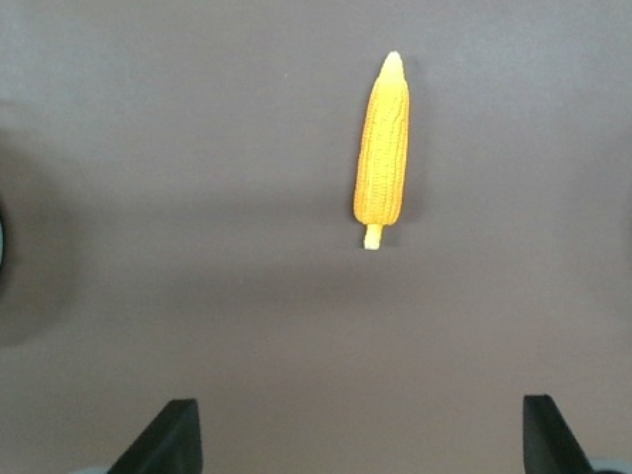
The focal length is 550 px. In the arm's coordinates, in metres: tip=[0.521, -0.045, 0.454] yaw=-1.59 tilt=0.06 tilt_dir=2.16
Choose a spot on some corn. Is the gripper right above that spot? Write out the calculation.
Corn: pixel (385, 136)
Spot straight below the gripper: (407, 195)
Offset right in the image ≈ -0.021 m
Offset up in the image ≈ 0.067 m
Image right, in the arm's axes = (cos(yaw), sin(yaw)) = (cos(-1.59), sin(-1.59)) = (-0.019, -1.000)
Image up, in the arm's axes = (-sin(yaw), cos(yaw)) = (1.000, -0.019)
Move = offset right * image right + offset up * image up = -0.021 * (-0.019, -1.000) + 0.067 * (1.000, -0.019) = (0.067, 0.020) m
Target = tip + move = (0.521, -0.045) + (0.067, 0.020) = (0.588, -0.025) m
Length of the move = sqrt(0.067^2 + 0.020^2) = 0.070 m
Lined up (within 0.02 m)? 0.070 >= 0.02, so no
